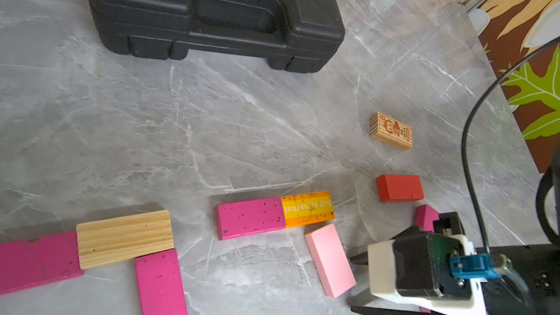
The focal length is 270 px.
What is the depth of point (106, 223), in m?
0.188
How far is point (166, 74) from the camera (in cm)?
25.3
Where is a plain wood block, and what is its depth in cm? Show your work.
Position in the image: (125, 238)
Edges: (121, 217), (127, 259)
Apparent span = sqrt((127 - 121)**2 + (259 - 217)**2) = 42 px
Actual span ~ 2.9 cm
Distance from the camera = focal length * actual span / apparent span = 270 * 2.9 / 42 = 18.6 cm
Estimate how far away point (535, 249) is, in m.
0.188
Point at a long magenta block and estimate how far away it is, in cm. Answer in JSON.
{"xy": [11, 267], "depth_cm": 16.1}
